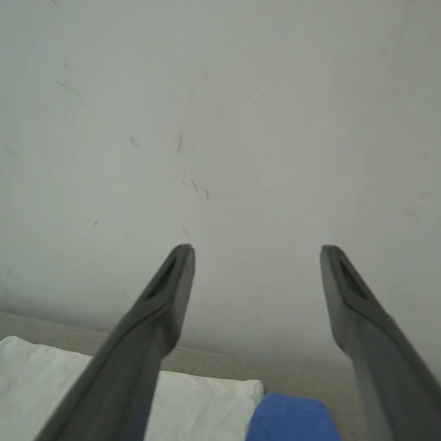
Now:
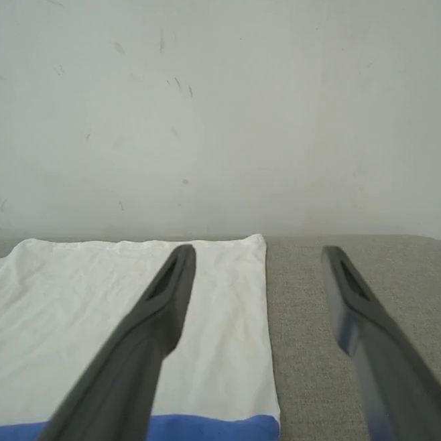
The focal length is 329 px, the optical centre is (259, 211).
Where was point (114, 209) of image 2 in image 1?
[117, 295]
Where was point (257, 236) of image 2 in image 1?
[255, 387]
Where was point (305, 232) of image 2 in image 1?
[323, 356]
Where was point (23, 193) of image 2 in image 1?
[30, 264]
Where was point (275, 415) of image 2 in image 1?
out of view
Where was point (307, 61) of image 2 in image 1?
[346, 181]
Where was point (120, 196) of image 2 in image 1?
[123, 284]
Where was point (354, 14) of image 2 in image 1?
[411, 136]
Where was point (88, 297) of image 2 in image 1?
out of view
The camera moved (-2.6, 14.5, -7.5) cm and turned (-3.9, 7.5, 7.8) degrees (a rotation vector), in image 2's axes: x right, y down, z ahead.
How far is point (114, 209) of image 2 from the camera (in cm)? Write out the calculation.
Same point in image 1: (117, 295)
Lens distortion: small
With the camera's turn undone = (117, 295) rotated by (3.9, -7.5, -7.8) degrees = (78, 299)
Disparity in y = 299 - 209 = 90 px
Pixels from centre = 299 - 211 = 88 px
Depth = (focal length · move down - pixels from centre · move ahead) / disparity = (329 · 14.5 - 88 · (-7.5)) / 90 = (4770.5 - (-660)) / 90 = 5430.5 / 90 = 60.3 cm
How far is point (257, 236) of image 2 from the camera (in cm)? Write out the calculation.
Same point in image 1: (255, 387)
Lens distortion: small
With the camera's turn undone = (255, 387) rotated by (3.9, -7.5, -7.8) degrees = (234, 362)
Disparity in y = 362 - 236 = 126 px
Pixels from centre = 362 - 211 = 151 px
Depth = (focal length · move down - pixels from centre · move ahead) / disparity = (329 · 14.5 - 151 · (-7.5)) / 126 = (4770.5 - (-1132.5)) / 126 = 5903 / 126 = 46.8 cm
